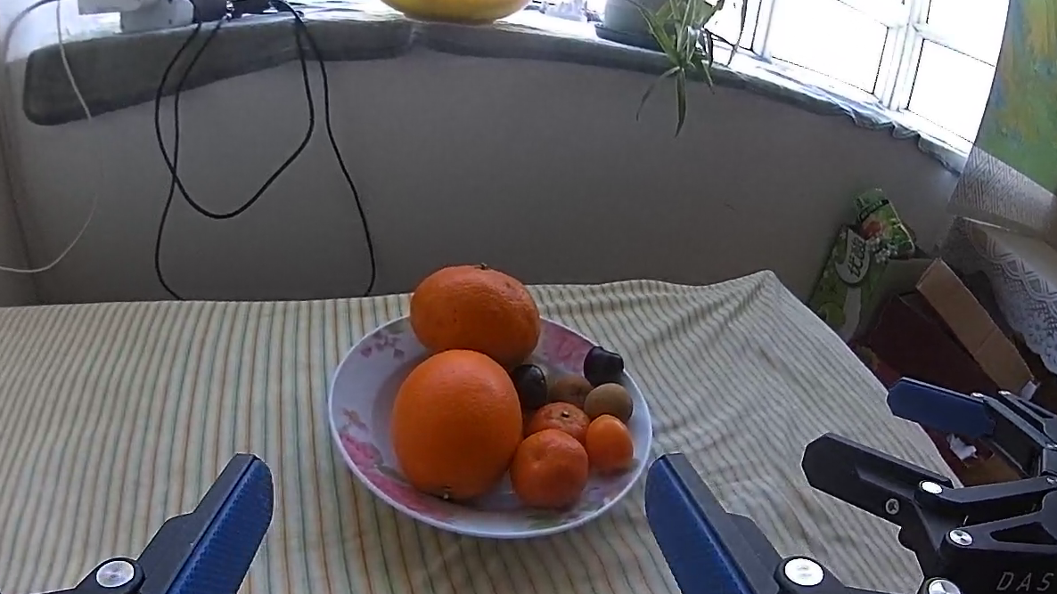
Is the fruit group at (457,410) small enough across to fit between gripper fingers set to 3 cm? no
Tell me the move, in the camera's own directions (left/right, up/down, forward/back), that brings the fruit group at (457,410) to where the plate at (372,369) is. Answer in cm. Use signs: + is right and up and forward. -5.0, 1.1, 7.5
